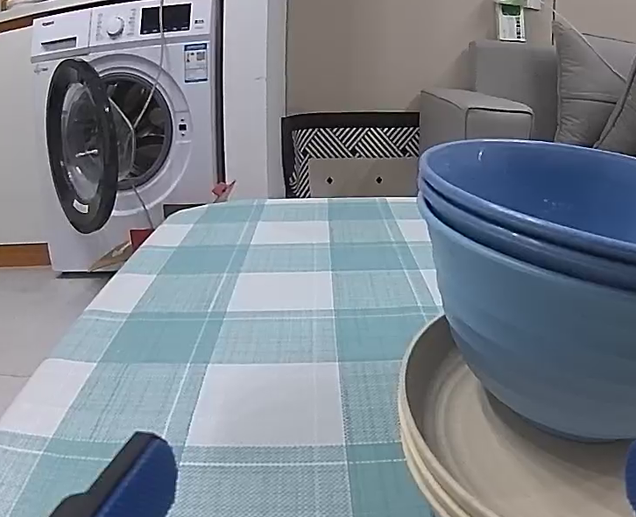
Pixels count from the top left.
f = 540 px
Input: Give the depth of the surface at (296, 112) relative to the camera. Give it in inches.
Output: 81.3 in
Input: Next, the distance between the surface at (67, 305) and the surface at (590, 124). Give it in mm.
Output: 1804 mm
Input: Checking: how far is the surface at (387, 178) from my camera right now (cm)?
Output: 211.8 cm
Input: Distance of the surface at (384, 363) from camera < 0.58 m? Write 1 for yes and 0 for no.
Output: 1
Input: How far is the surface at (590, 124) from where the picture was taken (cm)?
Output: 166.1 cm
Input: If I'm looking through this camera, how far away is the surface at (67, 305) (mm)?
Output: 1486 mm
